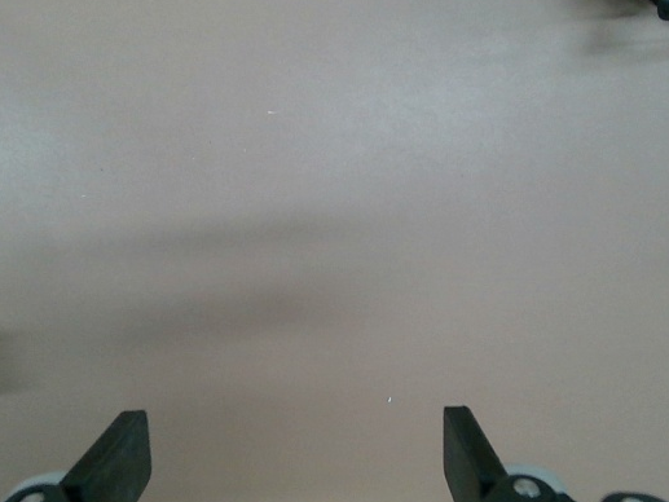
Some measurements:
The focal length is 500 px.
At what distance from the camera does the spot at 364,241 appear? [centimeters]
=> 59.2 cm
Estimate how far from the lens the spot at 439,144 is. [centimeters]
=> 57.0 cm
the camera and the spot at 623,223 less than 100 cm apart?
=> Yes
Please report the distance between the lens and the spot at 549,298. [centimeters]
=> 60.2 cm
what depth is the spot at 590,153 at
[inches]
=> 22.4 in
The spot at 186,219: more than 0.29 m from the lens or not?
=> Yes
